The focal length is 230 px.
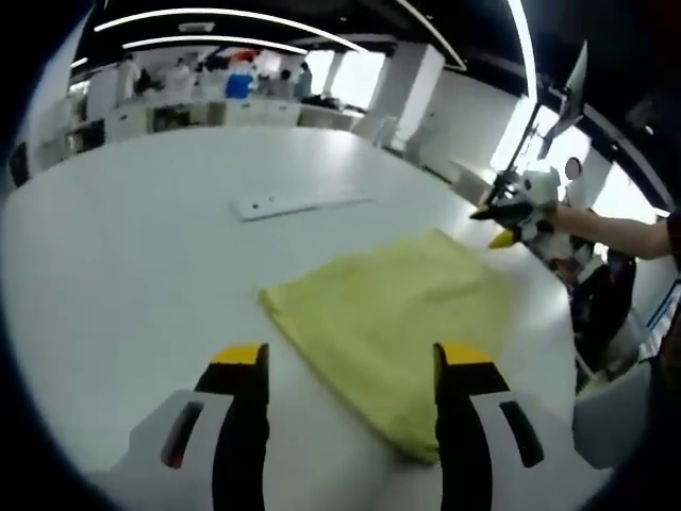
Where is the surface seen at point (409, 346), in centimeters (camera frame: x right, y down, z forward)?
(5.5, 9.0, 19.4)

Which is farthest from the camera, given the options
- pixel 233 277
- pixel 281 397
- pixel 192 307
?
pixel 233 277

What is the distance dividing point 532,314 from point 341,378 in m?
0.382

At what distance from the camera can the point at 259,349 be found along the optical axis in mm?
93

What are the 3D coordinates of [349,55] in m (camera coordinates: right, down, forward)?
(-0.007, -4.784, 4.039)

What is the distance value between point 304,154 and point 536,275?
27.95 inches

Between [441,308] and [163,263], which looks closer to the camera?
[163,263]

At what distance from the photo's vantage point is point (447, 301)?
0.265 m

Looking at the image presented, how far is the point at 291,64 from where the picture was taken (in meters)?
3.942

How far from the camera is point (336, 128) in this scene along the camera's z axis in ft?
8.119

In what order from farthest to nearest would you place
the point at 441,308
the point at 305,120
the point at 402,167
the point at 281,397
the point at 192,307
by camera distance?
1. the point at 305,120
2. the point at 402,167
3. the point at 441,308
4. the point at 192,307
5. the point at 281,397

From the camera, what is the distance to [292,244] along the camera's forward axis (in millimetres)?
265

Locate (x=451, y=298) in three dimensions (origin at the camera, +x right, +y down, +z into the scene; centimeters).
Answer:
(13.4, 6.3, 27.2)

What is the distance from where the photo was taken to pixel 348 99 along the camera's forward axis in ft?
14.656

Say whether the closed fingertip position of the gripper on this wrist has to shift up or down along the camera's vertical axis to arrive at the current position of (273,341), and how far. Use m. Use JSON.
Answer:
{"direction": "down", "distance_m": 0.023}

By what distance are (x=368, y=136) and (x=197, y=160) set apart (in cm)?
230.2

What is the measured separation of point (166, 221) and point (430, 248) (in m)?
0.391

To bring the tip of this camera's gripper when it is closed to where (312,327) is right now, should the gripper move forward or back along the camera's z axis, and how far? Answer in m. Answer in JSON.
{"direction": "forward", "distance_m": 0.058}

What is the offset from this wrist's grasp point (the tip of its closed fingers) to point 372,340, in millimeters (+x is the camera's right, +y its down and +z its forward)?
(23, 28, 64)

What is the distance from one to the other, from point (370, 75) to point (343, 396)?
5.572 m

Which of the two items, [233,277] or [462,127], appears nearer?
[233,277]

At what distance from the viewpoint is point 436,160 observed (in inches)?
163.07

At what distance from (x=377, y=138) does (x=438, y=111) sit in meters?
2.675

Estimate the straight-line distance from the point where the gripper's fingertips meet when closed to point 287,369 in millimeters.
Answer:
65

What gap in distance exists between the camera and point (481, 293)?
12.15 inches

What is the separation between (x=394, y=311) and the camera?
22.4 centimetres

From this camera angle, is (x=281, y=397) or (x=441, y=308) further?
(x=441, y=308)
